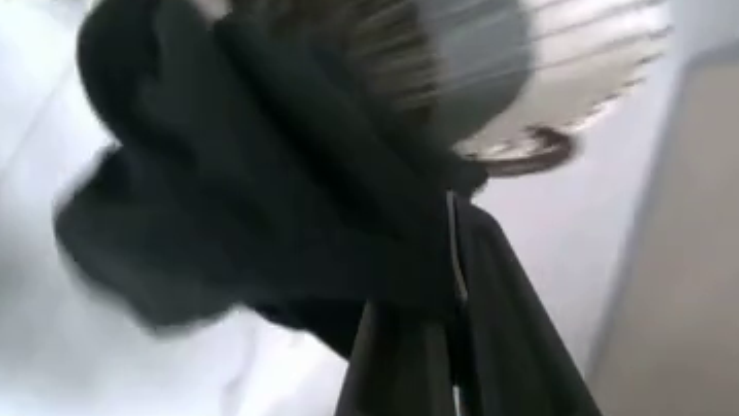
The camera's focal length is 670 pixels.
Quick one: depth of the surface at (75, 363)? 80.5 cm
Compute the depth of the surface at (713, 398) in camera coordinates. 101.3 cm
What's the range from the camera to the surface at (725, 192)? 115.0 cm
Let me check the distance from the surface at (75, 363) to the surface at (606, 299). 89.5 cm
